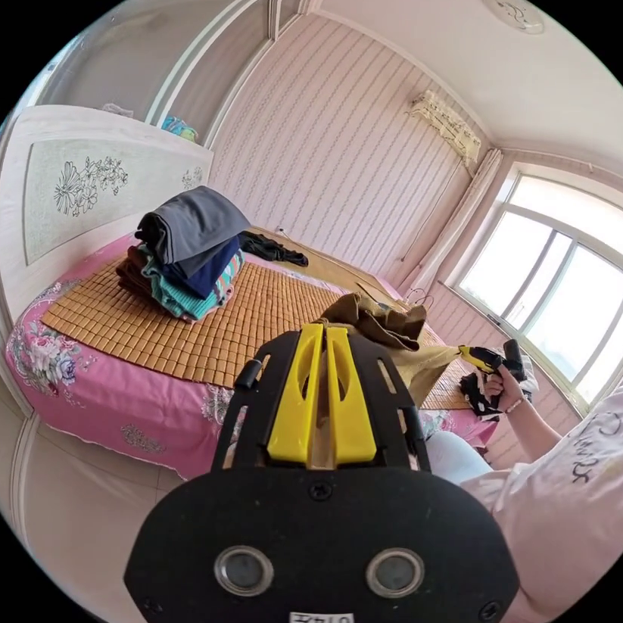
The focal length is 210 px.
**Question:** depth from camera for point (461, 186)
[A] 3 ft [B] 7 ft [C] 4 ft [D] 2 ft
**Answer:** B

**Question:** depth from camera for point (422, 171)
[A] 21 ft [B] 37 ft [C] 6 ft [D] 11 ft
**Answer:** C

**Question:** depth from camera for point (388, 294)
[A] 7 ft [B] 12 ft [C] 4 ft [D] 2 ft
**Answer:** A

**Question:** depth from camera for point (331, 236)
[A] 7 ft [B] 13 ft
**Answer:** A

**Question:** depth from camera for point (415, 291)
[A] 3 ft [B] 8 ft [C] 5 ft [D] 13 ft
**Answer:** B

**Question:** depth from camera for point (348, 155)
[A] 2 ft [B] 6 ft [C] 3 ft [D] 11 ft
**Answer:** B

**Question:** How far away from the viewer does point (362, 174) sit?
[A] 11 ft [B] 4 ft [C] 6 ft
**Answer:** C

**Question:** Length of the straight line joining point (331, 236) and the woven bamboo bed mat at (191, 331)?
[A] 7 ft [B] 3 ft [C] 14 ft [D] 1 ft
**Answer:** A

